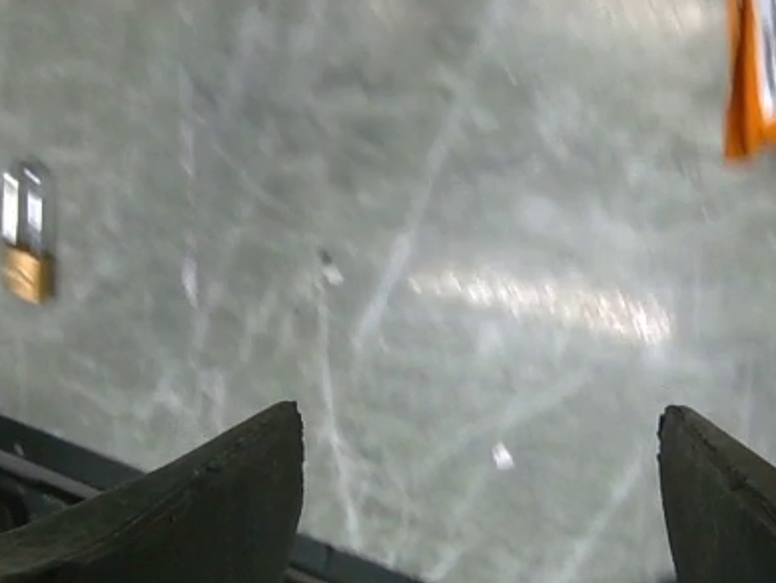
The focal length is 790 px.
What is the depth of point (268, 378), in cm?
37.2
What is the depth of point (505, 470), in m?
0.324
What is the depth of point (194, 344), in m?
0.388
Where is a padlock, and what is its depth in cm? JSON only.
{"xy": [24, 190], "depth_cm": 42.0}
